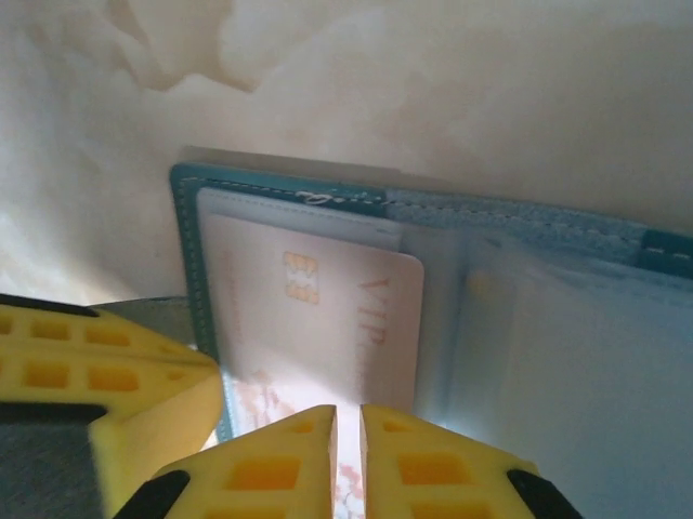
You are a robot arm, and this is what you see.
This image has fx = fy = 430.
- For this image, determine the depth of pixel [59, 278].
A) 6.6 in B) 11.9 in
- A
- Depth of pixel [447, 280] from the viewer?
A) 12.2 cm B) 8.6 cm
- B
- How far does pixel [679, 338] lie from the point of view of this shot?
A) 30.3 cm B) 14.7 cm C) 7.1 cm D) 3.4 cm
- C
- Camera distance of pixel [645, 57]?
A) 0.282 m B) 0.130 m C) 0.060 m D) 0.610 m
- C
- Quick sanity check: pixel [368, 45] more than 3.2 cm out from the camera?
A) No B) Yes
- B
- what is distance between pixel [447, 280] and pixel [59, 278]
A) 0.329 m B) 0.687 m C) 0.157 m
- C
